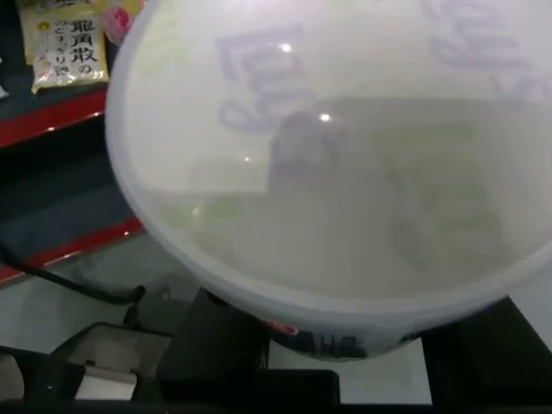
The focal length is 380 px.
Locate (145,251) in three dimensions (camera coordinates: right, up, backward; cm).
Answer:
(-37.9, -13.0, -113.2)

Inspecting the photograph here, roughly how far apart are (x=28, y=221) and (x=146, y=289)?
358 mm

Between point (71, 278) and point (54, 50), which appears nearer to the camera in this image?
point (54, 50)

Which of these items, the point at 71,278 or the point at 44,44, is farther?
the point at 71,278

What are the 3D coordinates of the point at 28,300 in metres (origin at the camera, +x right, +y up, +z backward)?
(-0.687, -0.262, -1.107)

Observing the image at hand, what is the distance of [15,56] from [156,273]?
614 mm

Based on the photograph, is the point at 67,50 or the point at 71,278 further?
the point at 71,278

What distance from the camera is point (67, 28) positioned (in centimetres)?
74.8

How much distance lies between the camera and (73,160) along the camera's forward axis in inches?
43.70

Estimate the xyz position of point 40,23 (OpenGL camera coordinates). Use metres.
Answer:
(-0.444, 0.348, -0.752)

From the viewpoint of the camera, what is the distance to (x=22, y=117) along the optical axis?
0.715m

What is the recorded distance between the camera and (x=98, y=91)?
71.6 cm

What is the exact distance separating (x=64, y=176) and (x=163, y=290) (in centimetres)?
41.9

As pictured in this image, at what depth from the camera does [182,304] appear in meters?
1.085

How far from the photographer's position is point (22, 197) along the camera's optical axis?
1089 millimetres

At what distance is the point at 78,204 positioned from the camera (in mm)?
1071

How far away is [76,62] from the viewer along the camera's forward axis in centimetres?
72.0

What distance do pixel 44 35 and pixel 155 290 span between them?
26.46 inches

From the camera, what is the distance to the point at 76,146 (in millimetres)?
1115

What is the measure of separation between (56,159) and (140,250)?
13.54 inches

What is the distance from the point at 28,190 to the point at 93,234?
22.7 centimetres
